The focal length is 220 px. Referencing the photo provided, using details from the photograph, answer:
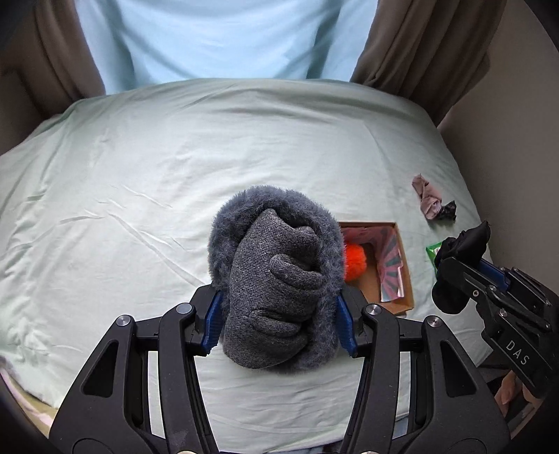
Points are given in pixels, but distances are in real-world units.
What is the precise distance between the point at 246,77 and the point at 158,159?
0.60m

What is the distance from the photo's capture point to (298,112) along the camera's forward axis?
549 mm

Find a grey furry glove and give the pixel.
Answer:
(276, 279)

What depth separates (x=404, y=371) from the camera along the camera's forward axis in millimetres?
302

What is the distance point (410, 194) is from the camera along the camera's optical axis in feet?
1.65

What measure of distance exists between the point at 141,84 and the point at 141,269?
869 millimetres

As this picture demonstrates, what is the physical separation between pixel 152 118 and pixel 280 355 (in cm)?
64.8

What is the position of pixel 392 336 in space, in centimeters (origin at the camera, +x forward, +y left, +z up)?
(6.1, -4.1, -4.3)

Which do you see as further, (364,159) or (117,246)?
(364,159)

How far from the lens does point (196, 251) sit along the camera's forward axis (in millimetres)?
368

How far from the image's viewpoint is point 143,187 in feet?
1.34

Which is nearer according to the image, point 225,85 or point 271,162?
point 271,162

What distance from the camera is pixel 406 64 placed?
53.7 cm

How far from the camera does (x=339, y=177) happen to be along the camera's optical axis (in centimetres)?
48.6

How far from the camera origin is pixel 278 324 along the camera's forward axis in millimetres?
88

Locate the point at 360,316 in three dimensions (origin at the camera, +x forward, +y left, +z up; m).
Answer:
(0.077, -0.034, -0.041)

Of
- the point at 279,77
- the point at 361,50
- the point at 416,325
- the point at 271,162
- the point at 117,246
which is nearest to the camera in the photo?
the point at 416,325

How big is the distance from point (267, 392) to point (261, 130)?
0.57m
